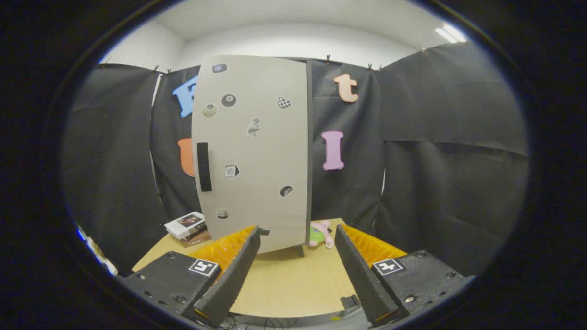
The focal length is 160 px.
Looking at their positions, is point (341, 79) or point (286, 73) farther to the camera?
point (341, 79)

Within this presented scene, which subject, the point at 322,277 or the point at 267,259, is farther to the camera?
the point at 267,259

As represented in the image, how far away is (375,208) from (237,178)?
3.786 feet

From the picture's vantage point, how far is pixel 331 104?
0.957 metres

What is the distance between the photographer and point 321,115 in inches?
37.94

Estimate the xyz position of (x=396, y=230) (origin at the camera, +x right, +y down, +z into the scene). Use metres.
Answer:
(0.747, 0.537, 0.890)

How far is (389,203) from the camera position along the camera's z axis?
3.281 ft

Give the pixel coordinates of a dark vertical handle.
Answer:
(204, 167)

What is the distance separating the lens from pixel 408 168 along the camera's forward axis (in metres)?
0.817

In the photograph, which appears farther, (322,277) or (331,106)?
(331,106)

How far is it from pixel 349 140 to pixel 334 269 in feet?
2.848

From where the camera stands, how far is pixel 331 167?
3.376 ft

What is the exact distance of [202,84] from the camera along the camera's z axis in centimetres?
29.4

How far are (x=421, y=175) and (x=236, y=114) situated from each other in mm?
970

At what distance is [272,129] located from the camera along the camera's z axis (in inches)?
15.05

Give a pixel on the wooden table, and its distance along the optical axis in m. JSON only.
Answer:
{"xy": [288, 286], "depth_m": 0.391}

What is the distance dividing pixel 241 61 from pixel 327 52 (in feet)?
3.078

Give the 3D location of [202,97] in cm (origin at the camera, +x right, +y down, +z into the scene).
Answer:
(-21.4, -18.4, 30.3)

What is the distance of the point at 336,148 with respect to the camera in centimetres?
101.0
